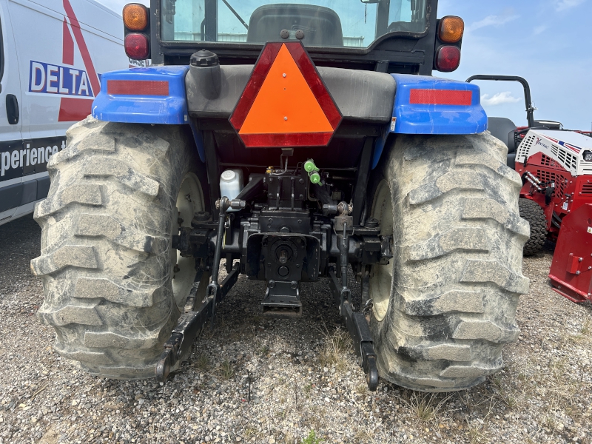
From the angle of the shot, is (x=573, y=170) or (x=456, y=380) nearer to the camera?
(x=456, y=380)

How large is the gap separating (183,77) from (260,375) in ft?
5.39

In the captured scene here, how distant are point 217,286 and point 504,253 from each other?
127cm

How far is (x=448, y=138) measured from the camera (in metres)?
1.96

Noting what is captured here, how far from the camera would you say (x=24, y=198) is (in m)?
4.21

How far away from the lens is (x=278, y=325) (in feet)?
9.84

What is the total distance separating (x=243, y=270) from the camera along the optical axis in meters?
2.33

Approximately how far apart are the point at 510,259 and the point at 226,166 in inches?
65.2

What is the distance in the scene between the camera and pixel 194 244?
229 cm

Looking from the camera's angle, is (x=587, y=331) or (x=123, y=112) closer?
(x=123, y=112)

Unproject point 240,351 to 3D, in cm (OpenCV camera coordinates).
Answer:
(-34, 81, 265)

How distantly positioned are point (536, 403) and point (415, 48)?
2.13 metres

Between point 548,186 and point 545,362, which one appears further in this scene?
point 548,186

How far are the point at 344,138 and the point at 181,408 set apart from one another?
1.60 m

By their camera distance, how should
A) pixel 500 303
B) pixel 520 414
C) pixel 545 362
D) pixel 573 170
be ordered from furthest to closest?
pixel 573 170, pixel 545 362, pixel 520 414, pixel 500 303

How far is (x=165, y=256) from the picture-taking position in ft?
6.21

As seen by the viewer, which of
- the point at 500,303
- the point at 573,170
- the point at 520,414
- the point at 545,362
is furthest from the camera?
the point at 573,170

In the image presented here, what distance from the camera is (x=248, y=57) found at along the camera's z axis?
2459 mm

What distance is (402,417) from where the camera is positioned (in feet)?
6.93

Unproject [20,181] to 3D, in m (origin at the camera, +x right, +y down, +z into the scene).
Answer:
(-2.71, -0.40, 4.17)

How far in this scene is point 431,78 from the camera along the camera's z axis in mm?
1998

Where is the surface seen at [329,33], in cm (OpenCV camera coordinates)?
(19, -109, 245)

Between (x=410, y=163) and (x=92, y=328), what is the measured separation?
5.11 feet
